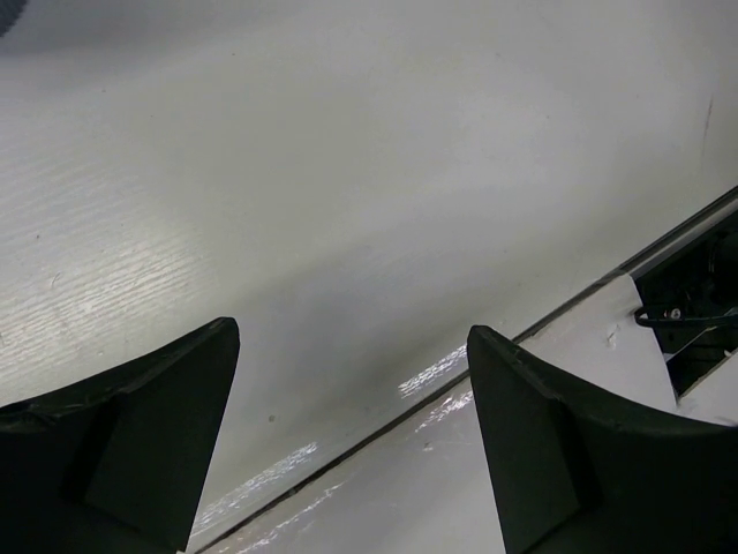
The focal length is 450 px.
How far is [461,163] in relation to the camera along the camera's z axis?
329mm

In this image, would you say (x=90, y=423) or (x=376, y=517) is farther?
(x=376, y=517)

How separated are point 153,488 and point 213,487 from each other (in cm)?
19.6

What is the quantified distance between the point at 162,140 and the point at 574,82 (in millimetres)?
318

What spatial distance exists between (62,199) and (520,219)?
0.300 metres

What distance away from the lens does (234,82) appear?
280 mm

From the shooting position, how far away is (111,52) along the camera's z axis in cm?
25.8

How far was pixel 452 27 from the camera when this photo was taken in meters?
0.332

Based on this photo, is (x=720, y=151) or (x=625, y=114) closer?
(x=625, y=114)

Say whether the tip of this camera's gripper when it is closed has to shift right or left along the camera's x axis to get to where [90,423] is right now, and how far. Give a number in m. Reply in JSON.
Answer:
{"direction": "left", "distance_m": 0.038}

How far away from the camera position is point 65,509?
67mm

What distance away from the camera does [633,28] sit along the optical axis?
39.1 cm

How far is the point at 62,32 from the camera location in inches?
9.86

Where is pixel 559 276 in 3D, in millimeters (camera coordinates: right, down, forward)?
(149, -4, 354)

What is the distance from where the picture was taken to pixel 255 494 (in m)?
0.274

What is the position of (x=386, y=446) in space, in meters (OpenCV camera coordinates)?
(0.012, 0.109, 0.300)

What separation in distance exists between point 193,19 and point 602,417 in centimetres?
30.7

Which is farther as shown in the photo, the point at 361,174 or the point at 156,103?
the point at 361,174

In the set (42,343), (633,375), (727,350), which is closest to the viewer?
(42,343)

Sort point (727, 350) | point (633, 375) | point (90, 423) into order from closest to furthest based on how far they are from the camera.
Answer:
1. point (90, 423)
2. point (633, 375)
3. point (727, 350)

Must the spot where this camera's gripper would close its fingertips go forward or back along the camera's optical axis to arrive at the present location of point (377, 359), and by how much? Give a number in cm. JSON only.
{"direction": "forward", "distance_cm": 15.3}

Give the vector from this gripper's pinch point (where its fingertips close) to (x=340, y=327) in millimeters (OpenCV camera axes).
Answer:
(-12, 13, 146)

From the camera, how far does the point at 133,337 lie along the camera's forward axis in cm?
25.6

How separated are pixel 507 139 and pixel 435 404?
204 mm

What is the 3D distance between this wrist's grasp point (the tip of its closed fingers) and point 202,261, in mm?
155

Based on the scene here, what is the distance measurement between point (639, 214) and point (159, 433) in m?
0.409

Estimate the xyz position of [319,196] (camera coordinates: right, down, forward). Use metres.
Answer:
(-0.032, -0.055, 0.294)
